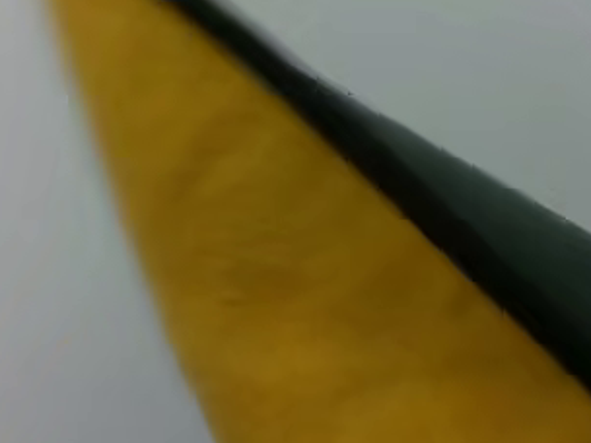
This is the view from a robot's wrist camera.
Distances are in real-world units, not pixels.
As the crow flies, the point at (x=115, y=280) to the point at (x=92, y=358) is 4.3 cm.
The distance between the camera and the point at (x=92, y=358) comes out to 55.9 cm.
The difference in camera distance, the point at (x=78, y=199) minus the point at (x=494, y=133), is -15.0 cm.
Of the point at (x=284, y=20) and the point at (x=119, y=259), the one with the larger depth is the point at (x=284, y=20).
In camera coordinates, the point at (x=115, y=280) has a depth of 58.2 cm.
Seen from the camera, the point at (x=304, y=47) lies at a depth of 70.4 cm.
